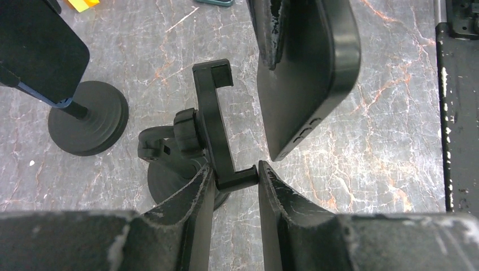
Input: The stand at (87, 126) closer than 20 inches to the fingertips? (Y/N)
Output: Y.
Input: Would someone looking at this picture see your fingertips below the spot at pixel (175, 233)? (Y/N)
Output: N.
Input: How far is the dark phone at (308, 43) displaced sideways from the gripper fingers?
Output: 0.8 inches to the right.
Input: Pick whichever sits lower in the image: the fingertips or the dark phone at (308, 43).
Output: The fingertips.
